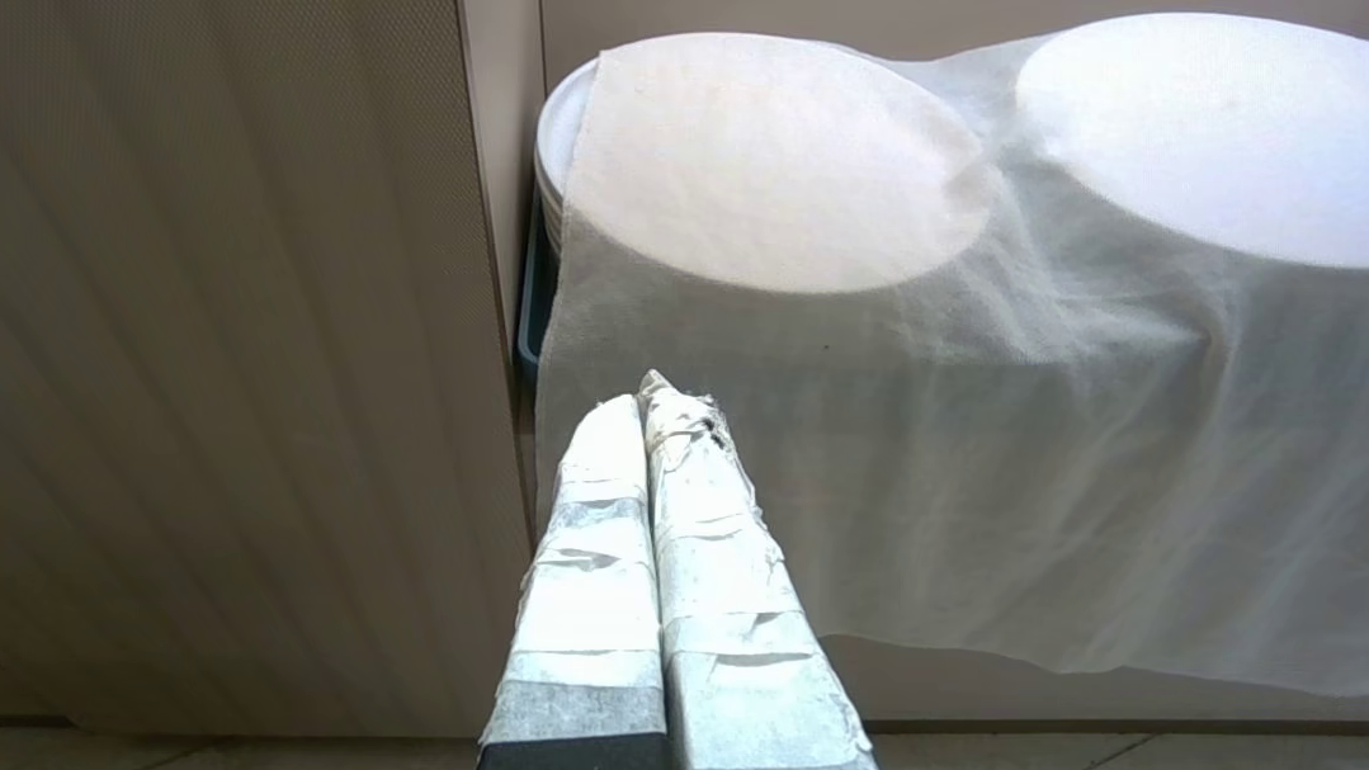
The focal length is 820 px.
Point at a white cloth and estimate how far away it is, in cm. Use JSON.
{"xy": [902, 444], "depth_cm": 39.6}
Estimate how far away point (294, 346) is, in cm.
34.9
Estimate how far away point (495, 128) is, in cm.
31.3
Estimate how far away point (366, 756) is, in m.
0.723
